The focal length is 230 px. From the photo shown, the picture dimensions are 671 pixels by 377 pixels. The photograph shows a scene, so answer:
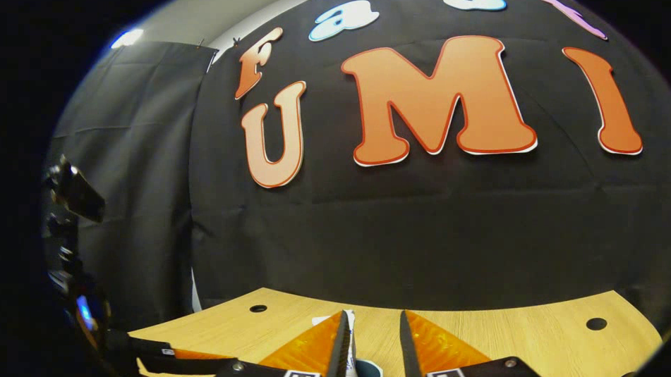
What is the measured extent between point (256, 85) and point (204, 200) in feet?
1.686

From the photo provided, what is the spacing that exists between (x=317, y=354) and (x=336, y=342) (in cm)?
1.6

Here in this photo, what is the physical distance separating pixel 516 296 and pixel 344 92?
64.8 cm

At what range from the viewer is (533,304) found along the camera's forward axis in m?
0.277

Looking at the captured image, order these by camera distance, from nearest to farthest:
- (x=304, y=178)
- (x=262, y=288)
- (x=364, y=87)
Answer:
(x=364, y=87) < (x=304, y=178) < (x=262, y=288)

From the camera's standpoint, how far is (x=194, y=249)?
2.453 feet

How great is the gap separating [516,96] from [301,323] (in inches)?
28.08

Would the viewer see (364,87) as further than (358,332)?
Yes

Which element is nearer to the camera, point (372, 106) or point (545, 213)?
point (545, 213)

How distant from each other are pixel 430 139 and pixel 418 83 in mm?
139

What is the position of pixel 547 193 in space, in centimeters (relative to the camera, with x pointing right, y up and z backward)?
(37.0, 0.7, -26.6)

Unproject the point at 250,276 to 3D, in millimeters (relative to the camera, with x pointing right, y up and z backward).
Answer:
(-334, -359, -746)

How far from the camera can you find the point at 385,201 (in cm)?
45.3

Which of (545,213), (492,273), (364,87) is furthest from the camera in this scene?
(364,87)

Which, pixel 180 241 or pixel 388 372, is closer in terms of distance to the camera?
pixel 388 372

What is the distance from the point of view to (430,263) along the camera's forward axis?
40.8cm

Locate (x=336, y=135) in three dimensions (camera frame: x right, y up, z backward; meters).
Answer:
(-0.001, 0.139, -0.508)

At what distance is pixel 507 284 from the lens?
31.5 centimetres

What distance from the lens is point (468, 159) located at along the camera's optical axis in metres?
0.351

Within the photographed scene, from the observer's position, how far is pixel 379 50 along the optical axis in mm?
428

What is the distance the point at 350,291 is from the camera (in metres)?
0.517

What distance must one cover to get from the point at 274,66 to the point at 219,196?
55.6 centimetres

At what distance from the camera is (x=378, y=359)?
0.277m
